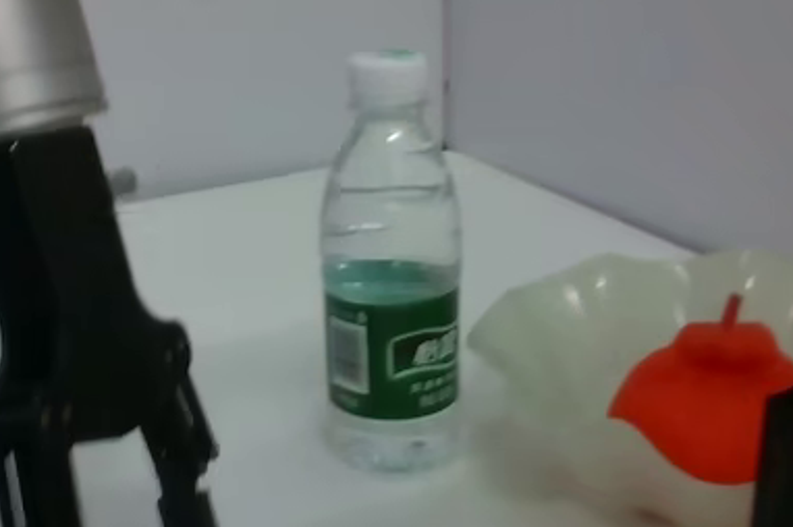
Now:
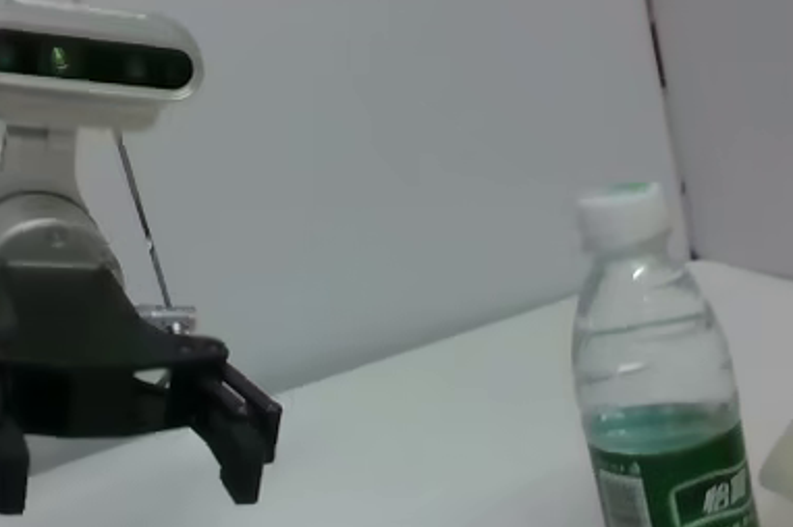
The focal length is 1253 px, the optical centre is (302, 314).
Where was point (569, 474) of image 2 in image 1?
[301, 329]
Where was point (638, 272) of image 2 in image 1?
[393, 137]
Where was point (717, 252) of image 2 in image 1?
[466, 145]
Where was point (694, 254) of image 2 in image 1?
[446, 145]
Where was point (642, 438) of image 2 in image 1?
[373, 291]
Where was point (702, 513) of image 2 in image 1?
[412, 364]
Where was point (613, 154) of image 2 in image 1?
[388, 34]
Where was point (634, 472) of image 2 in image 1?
[360, 320]
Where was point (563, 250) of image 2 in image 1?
[328, 120]
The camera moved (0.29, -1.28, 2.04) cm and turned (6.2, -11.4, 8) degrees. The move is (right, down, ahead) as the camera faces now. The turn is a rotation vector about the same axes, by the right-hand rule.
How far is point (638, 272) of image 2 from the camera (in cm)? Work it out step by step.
Match in image 1: (393, 137)
Lens distortion: small
Without the rotation = (393, 137) rotated by (-6.2, 11.4, -8) degrees = (631, 241)
Shift in y = 241 - 272 = -31 px
Pixels from centre = 241 - 314 = -73 px
Depth = (focal length * move down - pixels from centre * move ahead) / shift = (1253 * (-1.28) - (-73) * 2.04) / (-31) = (-1603.84 - (-148.92)) / (-31) = -1454.92 / (-31) = 46.9 cm
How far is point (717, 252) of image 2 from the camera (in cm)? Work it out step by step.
Match in image 1: (466, 145)
Lens distortion: small
Without the rotation = (466, 145) rotated by (-6.2, 11.4, -8) degrees = (709, 237)
Shift in y = 237 - 252 = -15 px
Pixels from centre = 237 - 314 = -77 px
Depth = (focal length * move down - pixels from centre * move ahead) / shift = (1253 * (-1.28) - (-77) * 2.04) / (-15) = (-1603.84 - (-157.08)) / (-15) = -1446.76 / (-15) = 96.5 cm
